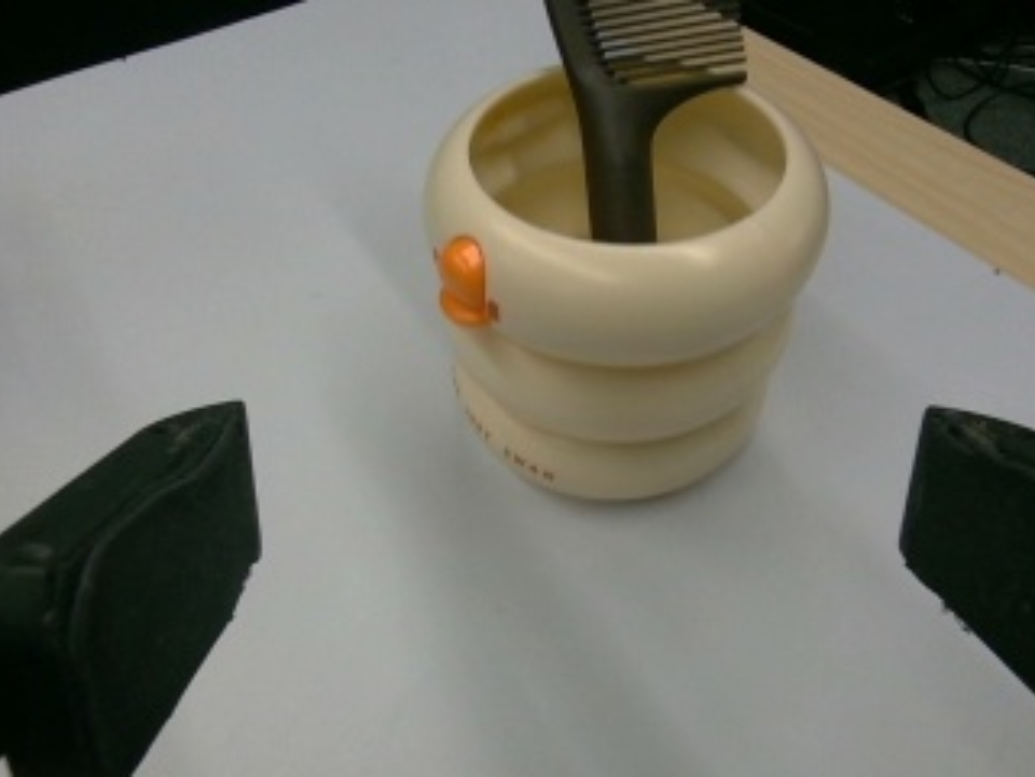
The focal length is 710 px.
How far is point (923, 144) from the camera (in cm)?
35.9
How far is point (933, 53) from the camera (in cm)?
152.1
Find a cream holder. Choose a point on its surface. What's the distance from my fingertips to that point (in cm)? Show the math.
Where the fingertips would meet: at (575, 428), depth: about 11.2 cm
Cream holder: at (622, 338), depth: about 15.8 cm
Ahead = object depth - fingertip depth = 15.8 - 11.2 = 4.6 cm
Right of the fingertips: about 1.4 cm
Down from the fingertips: about -1.8 cm
Distance = sqrt(ahead^2 + right^2 + down^2) = sqrt(4.6^2 + 1.4^2 + (-1.8)^2) = 5.1 cm
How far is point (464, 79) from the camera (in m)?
0.38
